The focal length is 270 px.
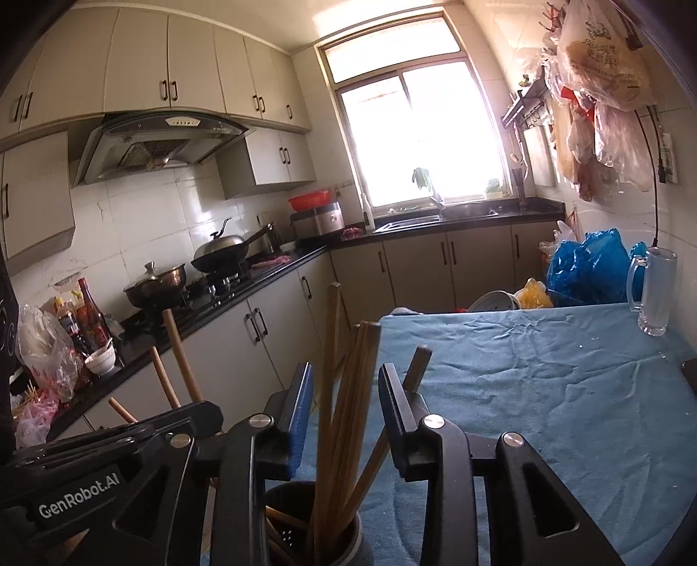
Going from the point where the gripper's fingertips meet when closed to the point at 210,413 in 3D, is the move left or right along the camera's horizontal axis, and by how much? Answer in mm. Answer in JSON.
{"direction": "left", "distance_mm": 71}

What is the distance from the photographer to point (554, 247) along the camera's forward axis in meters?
0.919

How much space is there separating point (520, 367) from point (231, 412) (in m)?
0.969

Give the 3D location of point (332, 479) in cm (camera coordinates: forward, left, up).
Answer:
(13.4, 0.7, -10.7)

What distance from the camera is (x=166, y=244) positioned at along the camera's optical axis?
118.8cm

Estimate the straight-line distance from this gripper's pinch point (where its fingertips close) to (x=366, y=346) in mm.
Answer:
23

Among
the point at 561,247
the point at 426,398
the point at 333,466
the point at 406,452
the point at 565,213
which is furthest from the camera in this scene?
the point at 565,213

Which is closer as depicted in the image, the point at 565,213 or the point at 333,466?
the point at 333,466

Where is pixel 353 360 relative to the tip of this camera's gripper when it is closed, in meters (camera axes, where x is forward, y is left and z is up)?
(0.017, -0.005, 0.003)

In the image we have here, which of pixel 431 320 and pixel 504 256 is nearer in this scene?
pixel 431 320

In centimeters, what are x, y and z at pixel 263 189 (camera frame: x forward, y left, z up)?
(167.7, 55.1, 76.5)

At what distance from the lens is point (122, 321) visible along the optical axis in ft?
3.083

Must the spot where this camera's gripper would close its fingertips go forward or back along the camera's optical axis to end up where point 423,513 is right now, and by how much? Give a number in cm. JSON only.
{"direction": "forward", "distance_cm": 5.9}

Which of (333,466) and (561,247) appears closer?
(333,466)

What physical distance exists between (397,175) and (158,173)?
5.485ft

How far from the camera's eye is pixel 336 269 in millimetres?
1695

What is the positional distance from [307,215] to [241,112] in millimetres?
780

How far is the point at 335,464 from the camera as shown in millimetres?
135

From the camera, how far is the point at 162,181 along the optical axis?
3.716ft

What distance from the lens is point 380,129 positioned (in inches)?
69.92

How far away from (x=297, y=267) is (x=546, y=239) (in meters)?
1.345

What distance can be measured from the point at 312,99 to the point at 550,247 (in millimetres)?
2032

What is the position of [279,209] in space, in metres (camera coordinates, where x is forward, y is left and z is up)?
(2.031, 0.522, 0.734)

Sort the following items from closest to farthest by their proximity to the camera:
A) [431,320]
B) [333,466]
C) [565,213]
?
1. [333,466]
2. [431,320]
3. [565,213]

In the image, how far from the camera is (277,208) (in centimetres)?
201.0

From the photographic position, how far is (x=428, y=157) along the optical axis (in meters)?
1.713

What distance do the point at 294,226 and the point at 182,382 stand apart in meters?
1.223
